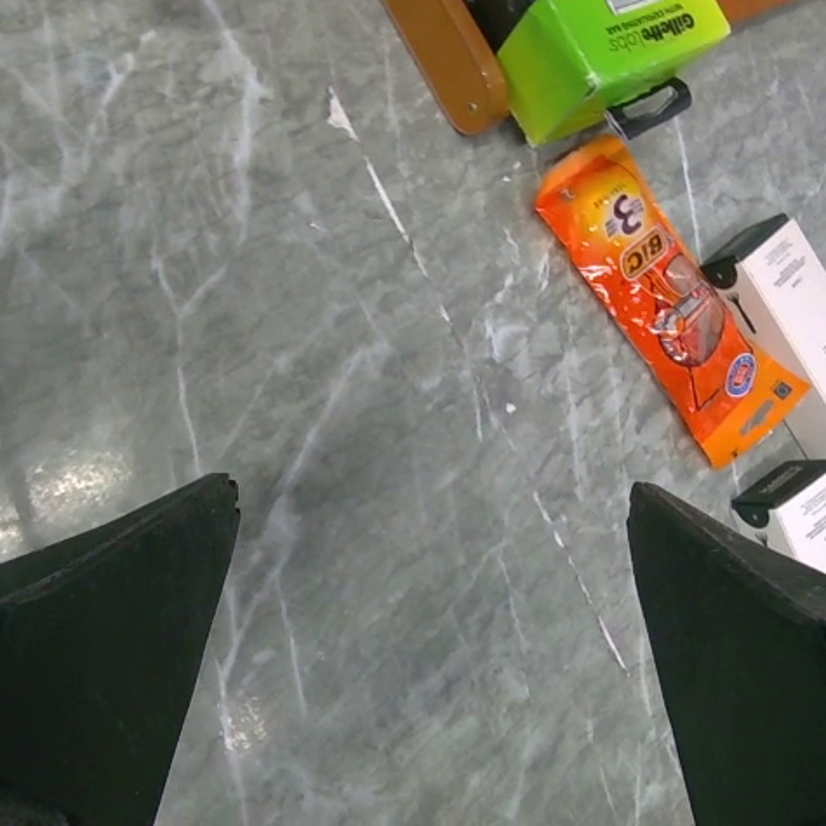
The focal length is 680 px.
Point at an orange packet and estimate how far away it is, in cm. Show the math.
Location: (729, 392)
Endpoints: (574, 154), (766, 434)
Span in pixels = sqrt((766 - 574)**2 + (434 - 154)**2) = 340 px
True span ~ 18.5 cm
Depth = focal length * true span / span in pixels = 680 * 18.5 / 340 = 37.0 cm
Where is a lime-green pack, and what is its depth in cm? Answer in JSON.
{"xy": [578, 53], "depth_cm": 28.3}
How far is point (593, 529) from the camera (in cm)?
34.8
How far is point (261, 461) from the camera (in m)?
0.286
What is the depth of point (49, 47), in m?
0.273
